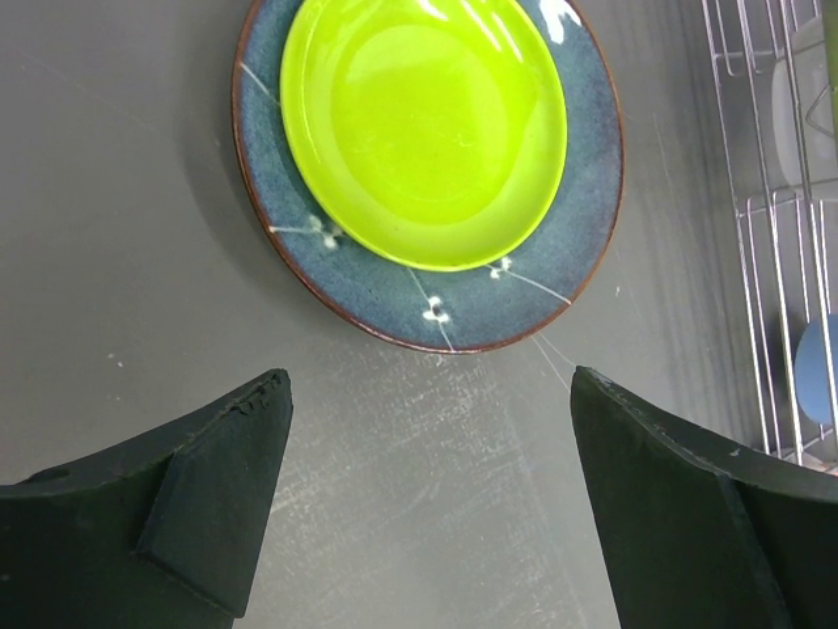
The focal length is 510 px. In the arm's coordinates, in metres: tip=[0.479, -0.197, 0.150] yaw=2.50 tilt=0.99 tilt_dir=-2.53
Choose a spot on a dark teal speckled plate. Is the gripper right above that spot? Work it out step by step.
Dark teal speckled plate: pixel (481, 308)
Going straight down, the gripper lands at: (329, 363)
Error right in the picture ≈ 0.072 m
Error up in the picture ≈ 0.027 m
Picture right, in the arm's axes = (cos(yaw), sin(yaw)) = (cos(2.50), sin(2.50)) = (-0.801, 0.598)
Picture up, in the arm's axes = (-sin(yaw), cos(yaw)) = (-0.598, -0.801)
Move = error right × picture right + error up × picture up = 0.072 × (-0.801, 0.598) + 0.027 × (-0.598, -0.801) = (-0.074, 0.021) m
New position = tip + move = (0.479, -0.197) + (-0.074, 0.021) = (0.405, -0.176) m
Length of the move = √((-0.074)² + 0.021²) = 0.077 m
Lined up (within 0.02 m)? 0.077 ≥ 0.02, so no
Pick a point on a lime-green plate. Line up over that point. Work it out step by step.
Lime-green plate: pixel (426, 118)
Going straight down, the gripper lands at: (329, 363)
Error right in the picture ≈ 0.041 m
Error up in the picture ≈ 0.123 m
Picture right, in the arm's axes = (cos(yaw), sin(yaw)) = (cos(2.50), sin(2.50)) = (-0.801, 0.598)
Picture up, in the arm's axes = (-sin(yaw), cos(yaw)) = (-0.598, -0.801)
Move = error right × picture right + error up × picture up = 0.041 × (-0.801, 0.598) + 0.123 × (-0.598, -0.801) = (-0.106, -0.074) m
New position = tip + move = (0.479, -0.197) + (-0.106, -0.074) = (0.373, -0.271) m
Length of the move = √((-0.106)² + (-0.074)²) = 0.129 m
Already lined up (within 0.02 m)? 0.129 ≥ 0.02, so no
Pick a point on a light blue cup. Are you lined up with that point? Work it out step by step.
Light blue cup: pixel (809, 361)
Going straight down, the gripper lands at: (329, 363)
Error right in the picture ≈ 0.353 m
Error up in the picture ≈ -0.005 m
Picture right, in the arm's axes = (cos(yaw), sin(yaw)) = (cos(2.50), sin(2.50)) = (-0.801, 0.598)
Picture up, in the arm's axes = (-sin(yaw), cos(yaw)) = (-0.598, -0.801)
Move = error right × picture right + error up × picture up = 0.353 × (-0.801, 0.598) + (-0.005) × (-0.598, -0.801) = (-0.280, 0.215) m
New position = tip + move = (0.479, -0.197) + (-0.280, 0.215) = (0.199, 0.018) m
Length of the move = √((-0.280)² + 0.215²) = 0.353 m
Lined up (within 0.02 m)? 0.353 ≥ 0.02, so no
